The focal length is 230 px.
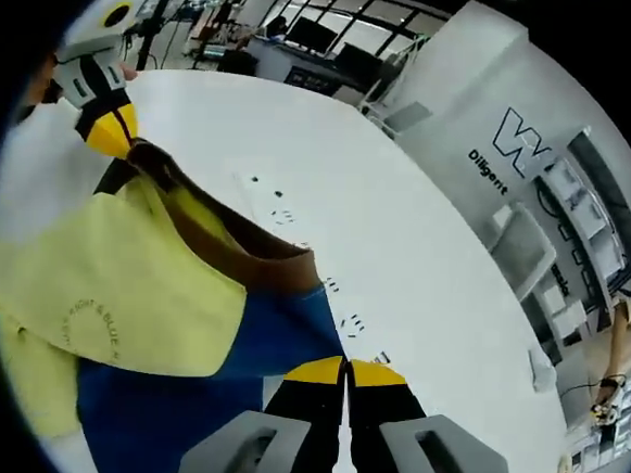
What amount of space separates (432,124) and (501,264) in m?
1.70

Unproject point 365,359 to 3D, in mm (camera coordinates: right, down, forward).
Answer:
(40, 104, 170)

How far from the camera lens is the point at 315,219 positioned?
0.25 metres

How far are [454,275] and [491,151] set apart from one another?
2.09 metres

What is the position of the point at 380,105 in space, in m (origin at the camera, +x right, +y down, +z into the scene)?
(0.613, -1.330, 1.969)

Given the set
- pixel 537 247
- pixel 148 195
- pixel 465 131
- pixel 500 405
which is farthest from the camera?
pixel 465 131

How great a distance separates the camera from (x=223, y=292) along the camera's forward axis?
152 millimetres

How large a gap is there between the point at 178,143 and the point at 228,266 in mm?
186

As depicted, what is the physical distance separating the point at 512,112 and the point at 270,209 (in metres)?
2.46

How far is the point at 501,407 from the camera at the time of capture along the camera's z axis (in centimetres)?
18.5

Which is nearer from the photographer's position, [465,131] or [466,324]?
[466,324]

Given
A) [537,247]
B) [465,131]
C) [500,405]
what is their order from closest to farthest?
[500,405] → [537,247] → [465,131]

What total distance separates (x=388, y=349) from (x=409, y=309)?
2.58 inches

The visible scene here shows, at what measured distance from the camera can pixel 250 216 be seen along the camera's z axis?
214mm

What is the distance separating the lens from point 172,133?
0.23 m

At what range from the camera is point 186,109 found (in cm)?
28.6

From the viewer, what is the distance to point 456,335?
0.24 metres

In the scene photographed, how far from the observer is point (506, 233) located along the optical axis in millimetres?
755

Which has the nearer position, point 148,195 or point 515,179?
point 148,195

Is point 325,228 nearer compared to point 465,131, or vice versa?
point 325,228

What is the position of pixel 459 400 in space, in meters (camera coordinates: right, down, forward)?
(0.162, 0.189, 0.173)

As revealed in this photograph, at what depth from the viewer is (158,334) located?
0.11m

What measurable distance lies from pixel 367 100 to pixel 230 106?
2182 millimetres
